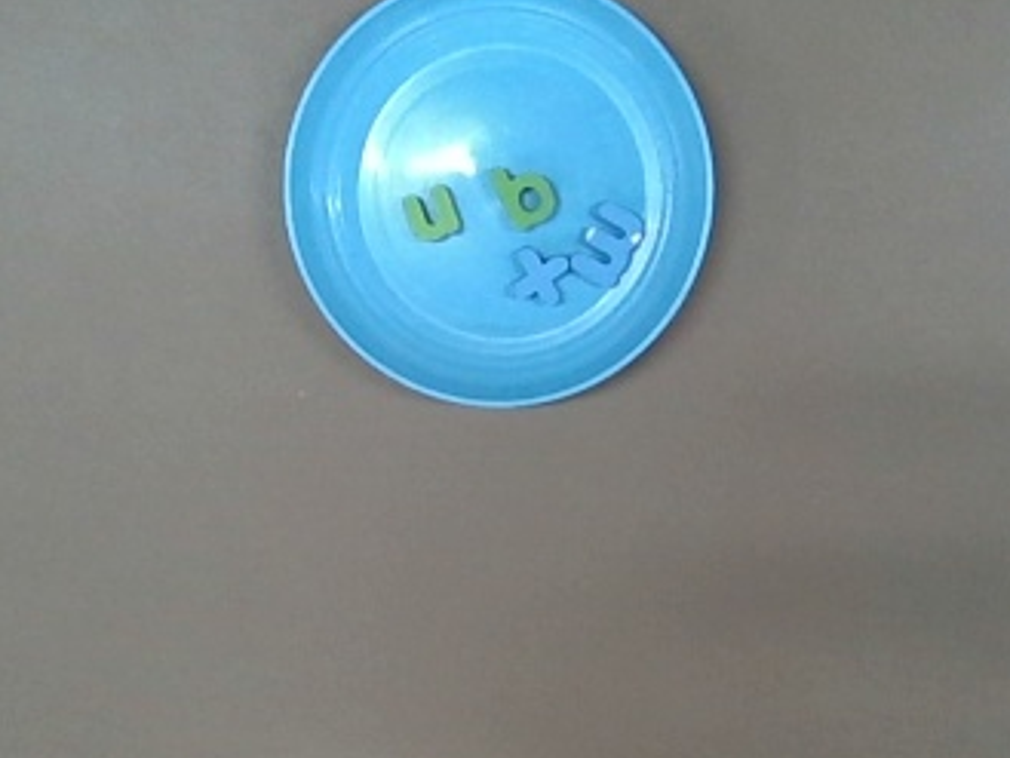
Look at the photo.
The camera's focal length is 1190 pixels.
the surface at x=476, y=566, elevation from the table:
0.000 meters
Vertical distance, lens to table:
0.590 meters
